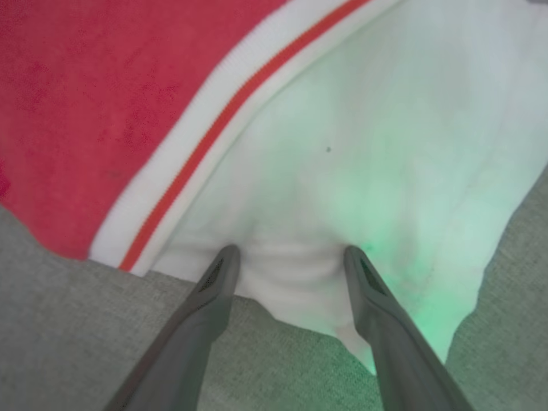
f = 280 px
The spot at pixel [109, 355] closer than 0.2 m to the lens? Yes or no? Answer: Yes.
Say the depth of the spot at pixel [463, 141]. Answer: About 9.0 cm from the camera.
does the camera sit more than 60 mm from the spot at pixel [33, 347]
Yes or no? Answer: Yes.
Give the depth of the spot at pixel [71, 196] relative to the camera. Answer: 9.0 cm or so.
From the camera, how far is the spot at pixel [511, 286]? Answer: It's 9.6 cm away.
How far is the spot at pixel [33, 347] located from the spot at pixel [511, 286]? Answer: About 17.0 cm, straight-line.
